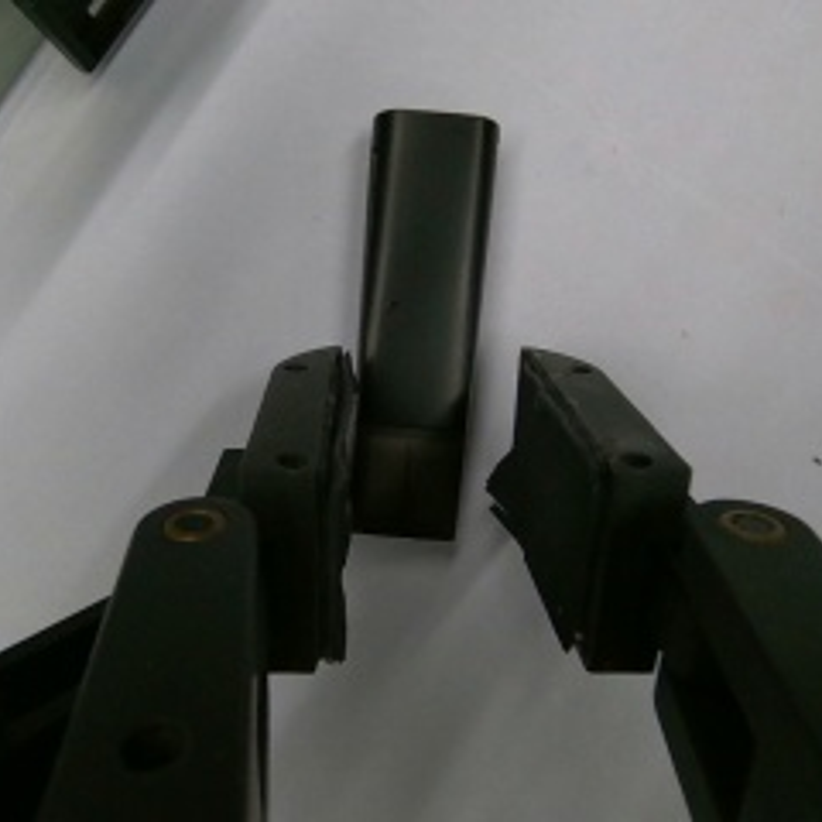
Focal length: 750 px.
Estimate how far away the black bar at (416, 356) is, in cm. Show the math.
Physical size ≈ 6.0 cm
Edges: (402, 536), (437, 113)
Apparent size = √((437 - 402)² + (536 - 113)²) = 424 px
Depth = focal length × physical size / apparent size = 750 × 6.0 / 424 = 10.6 cm
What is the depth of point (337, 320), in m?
0.114
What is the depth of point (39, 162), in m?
0.114
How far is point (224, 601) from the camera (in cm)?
6.0
